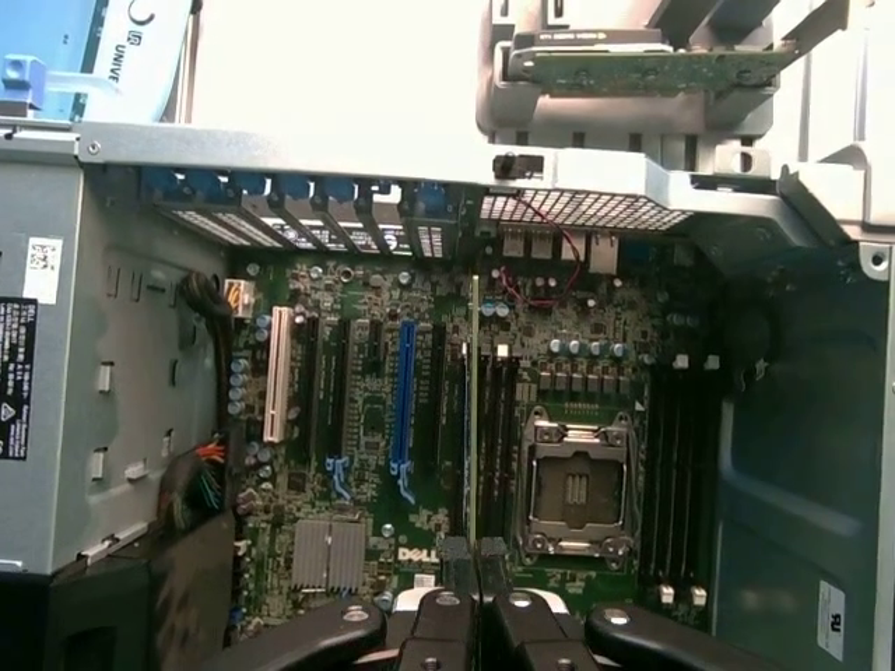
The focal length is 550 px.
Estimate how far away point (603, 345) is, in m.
0.36
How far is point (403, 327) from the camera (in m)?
0.36
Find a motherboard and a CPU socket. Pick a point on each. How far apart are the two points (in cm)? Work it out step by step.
Motherboard: pixel (421, 404), depth ≈ 36.1 cm
CPU socket: pixel (576, 489), depth ≈ 35.7 cm
Difference across the image ≈ 11.5 cm
Depth difference = 36.1 − 35.7 = 0.4 cm
Straight-line distance = √(difference across the image² + depth difference²) = √(11.5² + 0.4²) = 11.5 cm
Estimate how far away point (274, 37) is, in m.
0.38
